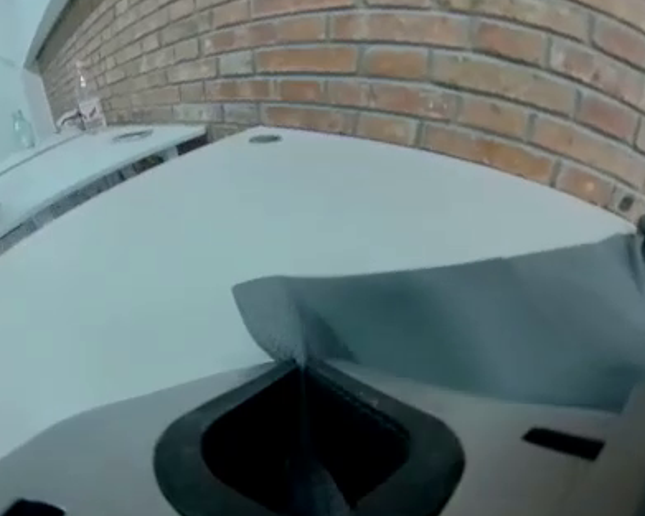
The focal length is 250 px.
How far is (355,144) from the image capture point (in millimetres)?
428

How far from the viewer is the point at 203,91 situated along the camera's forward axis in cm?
53.7

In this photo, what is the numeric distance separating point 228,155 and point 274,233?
246 millimetres

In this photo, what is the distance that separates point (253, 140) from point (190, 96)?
1.153 ft

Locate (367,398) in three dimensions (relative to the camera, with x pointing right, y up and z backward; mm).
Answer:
(15, -44, -74)

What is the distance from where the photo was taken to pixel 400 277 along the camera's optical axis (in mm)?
165

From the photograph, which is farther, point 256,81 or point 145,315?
point 256,81

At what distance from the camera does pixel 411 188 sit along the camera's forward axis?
0.302 meters

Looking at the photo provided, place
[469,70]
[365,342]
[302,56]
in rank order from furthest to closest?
[302,56]
[469,70]
[365,342]

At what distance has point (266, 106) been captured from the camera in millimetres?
495

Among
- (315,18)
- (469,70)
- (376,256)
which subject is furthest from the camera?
(315,18)

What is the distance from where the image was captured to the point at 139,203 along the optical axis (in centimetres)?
26.1

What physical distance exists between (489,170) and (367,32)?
31.5 cm

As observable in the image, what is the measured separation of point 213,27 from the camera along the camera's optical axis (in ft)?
1.354

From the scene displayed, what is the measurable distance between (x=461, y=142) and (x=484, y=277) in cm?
32.4

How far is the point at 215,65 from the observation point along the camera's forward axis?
0.477 metres

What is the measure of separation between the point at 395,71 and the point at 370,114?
89 millimetres

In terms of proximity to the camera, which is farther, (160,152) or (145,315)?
(160,152)

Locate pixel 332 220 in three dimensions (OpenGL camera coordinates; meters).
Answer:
(0.010, 0.037, -0.243)

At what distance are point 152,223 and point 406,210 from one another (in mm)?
277

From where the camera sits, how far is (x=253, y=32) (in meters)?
0.396

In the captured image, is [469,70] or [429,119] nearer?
[469,70]

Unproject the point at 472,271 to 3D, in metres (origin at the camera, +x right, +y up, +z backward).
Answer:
(0.110, -0.011, -0.171)
